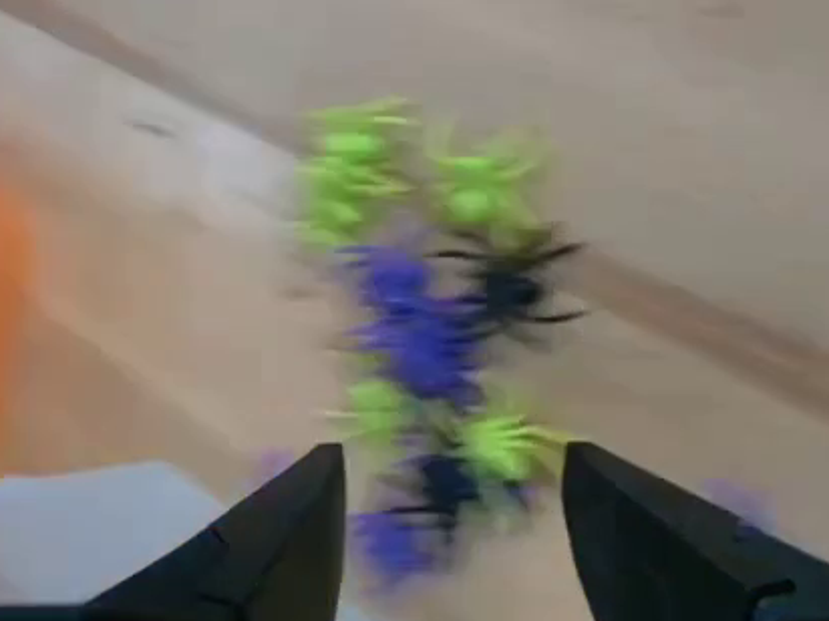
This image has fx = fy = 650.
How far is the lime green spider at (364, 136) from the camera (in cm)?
16.2
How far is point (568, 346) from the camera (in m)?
0.144
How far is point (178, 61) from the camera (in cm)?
18.5
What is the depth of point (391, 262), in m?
0.160
